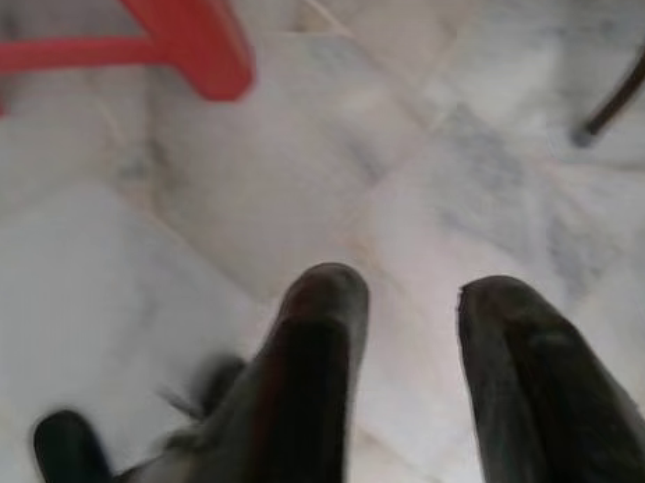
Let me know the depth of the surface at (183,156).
around 662 millimetres
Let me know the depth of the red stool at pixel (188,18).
around 497 millimetres
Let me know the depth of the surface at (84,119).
around 665 millimetres
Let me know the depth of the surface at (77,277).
around 652 millimetres
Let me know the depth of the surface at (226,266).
around 653 millimetres
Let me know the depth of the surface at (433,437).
around 639 millimetres
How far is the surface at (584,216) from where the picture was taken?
around 660 millimetres
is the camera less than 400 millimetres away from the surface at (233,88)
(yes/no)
no
